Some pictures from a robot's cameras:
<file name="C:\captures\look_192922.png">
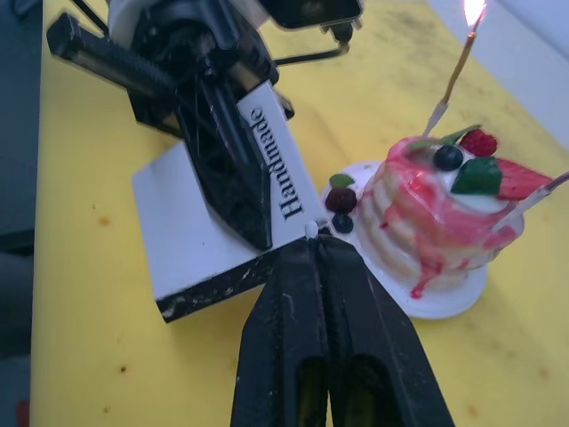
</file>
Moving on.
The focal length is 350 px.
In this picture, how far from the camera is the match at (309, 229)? 4.0 inches
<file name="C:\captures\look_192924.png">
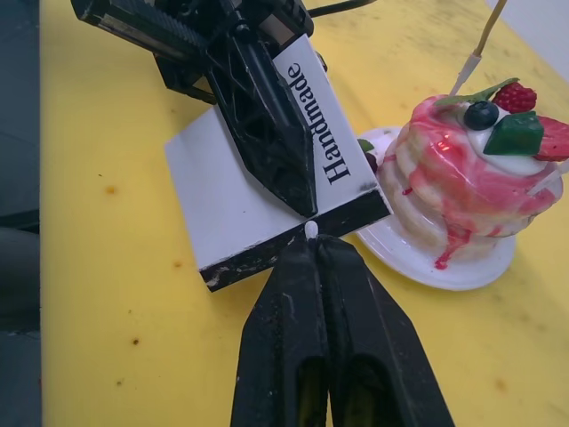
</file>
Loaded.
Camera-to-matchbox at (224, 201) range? 5.6 inches
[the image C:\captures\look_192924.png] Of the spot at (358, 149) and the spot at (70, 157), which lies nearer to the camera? the spot at (358, 149)
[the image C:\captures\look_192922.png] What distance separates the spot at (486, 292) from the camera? 9.4 inches
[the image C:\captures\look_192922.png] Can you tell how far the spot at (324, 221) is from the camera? 4.5 inches
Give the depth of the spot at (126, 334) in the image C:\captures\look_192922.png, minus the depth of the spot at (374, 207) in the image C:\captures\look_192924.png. 1.8 inches
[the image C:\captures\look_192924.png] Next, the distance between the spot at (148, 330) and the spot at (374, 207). 4.4 inches
